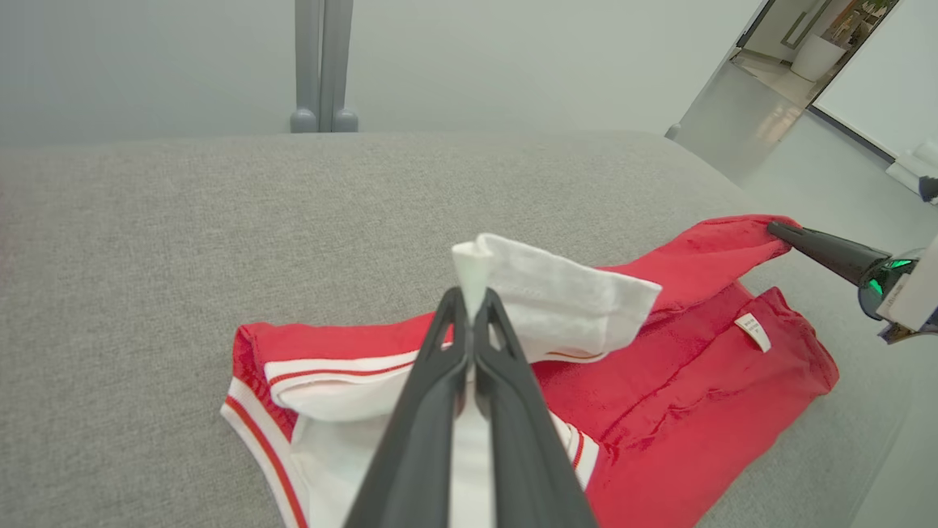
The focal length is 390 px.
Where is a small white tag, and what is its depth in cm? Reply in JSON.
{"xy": [747, 322], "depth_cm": 31.4}
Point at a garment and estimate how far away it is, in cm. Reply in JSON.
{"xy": [672, 410], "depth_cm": 24.4}
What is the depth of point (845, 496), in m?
0.28
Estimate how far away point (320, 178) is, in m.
0.32
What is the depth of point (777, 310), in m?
0.34
